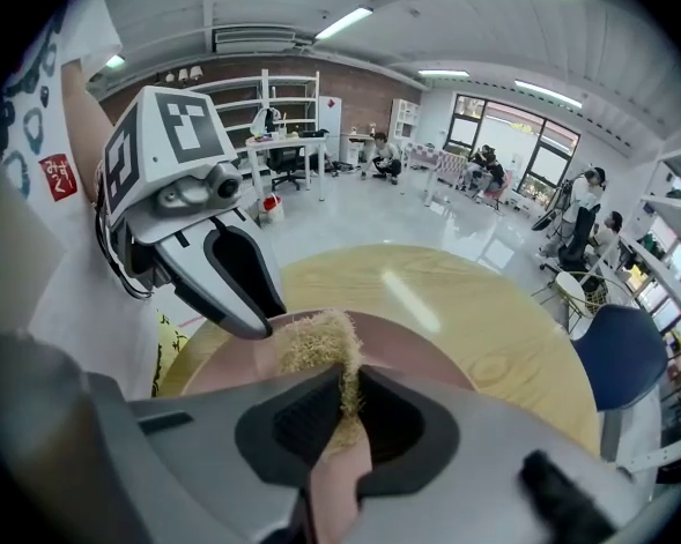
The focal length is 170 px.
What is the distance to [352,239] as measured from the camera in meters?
1.707

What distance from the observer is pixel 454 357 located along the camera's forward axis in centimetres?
15.0

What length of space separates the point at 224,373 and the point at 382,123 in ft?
19.405

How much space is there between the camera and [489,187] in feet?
9.025

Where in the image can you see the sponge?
(313, 337)

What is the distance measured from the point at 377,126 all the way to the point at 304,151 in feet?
11.057

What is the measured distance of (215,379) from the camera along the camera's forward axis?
0.123 meters

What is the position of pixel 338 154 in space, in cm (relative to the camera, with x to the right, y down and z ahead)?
(-8.3, -281.2, 373.4)

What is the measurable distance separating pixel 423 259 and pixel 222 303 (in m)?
0.264

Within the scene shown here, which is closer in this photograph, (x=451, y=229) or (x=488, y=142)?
(x=451, y=229)

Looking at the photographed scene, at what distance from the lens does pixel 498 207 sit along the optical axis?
3017 mm

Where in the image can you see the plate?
(406, 337)

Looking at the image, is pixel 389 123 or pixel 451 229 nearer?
pixel 451 229

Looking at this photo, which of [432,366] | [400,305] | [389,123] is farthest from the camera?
[389,123]

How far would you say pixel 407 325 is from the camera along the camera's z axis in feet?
0.588

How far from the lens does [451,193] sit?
10.189 ft

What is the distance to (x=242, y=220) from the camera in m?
0.152

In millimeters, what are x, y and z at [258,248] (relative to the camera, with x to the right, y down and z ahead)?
(-75, -21, 152)

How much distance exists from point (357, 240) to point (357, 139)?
3727 mm
